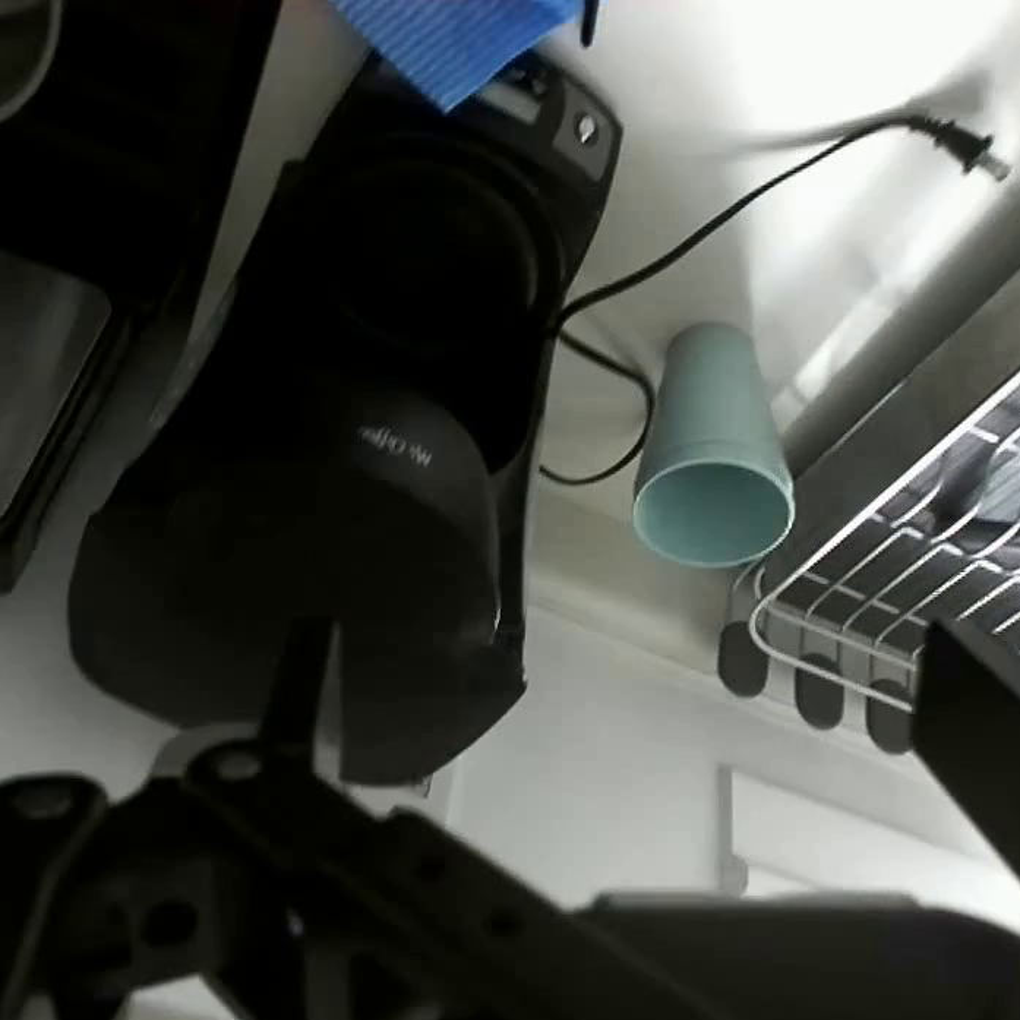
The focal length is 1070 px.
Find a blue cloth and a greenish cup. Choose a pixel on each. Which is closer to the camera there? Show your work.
Blue cloth: at (451, 41), depth ≈ 53.5 cm
Greenish cup: at (710, 514), depth ≈ 63.5 cm
Depths: 53.5 < 63.5
Answer: blue cloth
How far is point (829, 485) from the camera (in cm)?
68.2
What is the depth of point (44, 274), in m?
0.602
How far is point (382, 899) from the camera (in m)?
0.088
